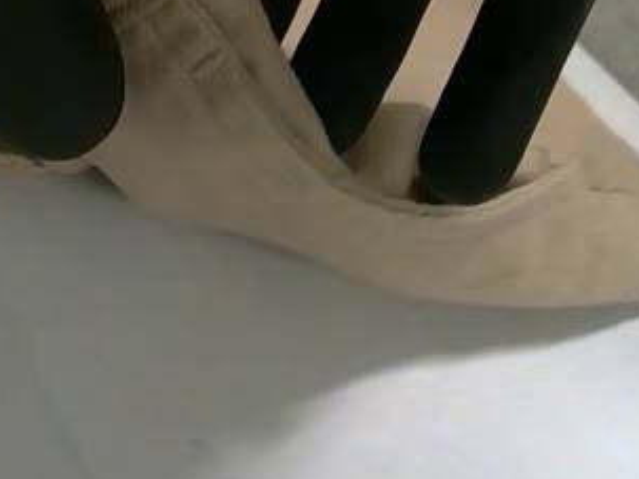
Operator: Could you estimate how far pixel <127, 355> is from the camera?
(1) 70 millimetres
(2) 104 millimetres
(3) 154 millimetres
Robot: (3) 154 millimetres
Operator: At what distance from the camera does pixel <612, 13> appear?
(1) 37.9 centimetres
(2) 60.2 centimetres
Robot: (2) 60.2 centimetres
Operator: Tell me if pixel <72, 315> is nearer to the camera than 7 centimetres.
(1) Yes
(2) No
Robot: (2) No
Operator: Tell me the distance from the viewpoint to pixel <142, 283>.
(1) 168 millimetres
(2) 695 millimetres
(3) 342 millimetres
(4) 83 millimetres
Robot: (1) 168 millimetres
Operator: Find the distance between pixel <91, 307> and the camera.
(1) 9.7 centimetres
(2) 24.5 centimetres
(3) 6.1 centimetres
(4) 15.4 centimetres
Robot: (4) 15.4 centimetres
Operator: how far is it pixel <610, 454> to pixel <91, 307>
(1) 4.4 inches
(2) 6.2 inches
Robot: (2) 6.2 inches
